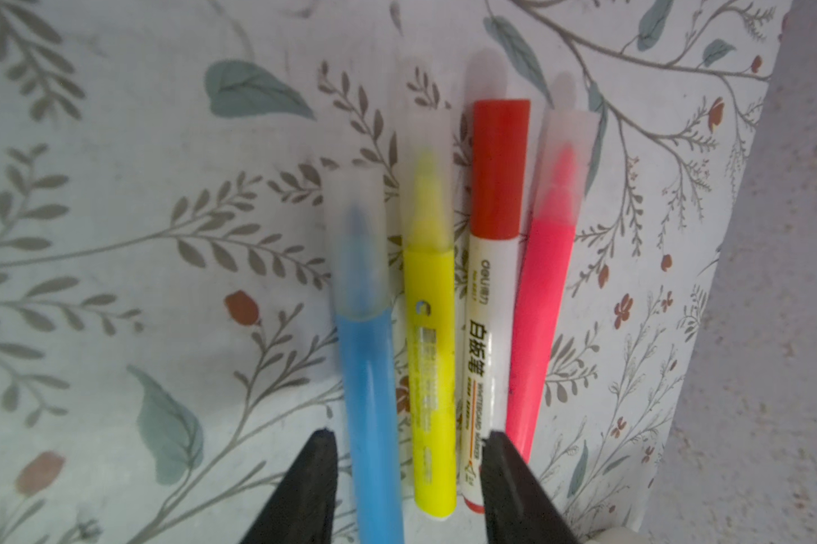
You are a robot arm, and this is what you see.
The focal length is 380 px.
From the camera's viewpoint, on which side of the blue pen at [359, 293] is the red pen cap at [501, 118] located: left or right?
Right.

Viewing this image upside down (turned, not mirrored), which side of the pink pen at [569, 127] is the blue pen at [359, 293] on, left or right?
Right.

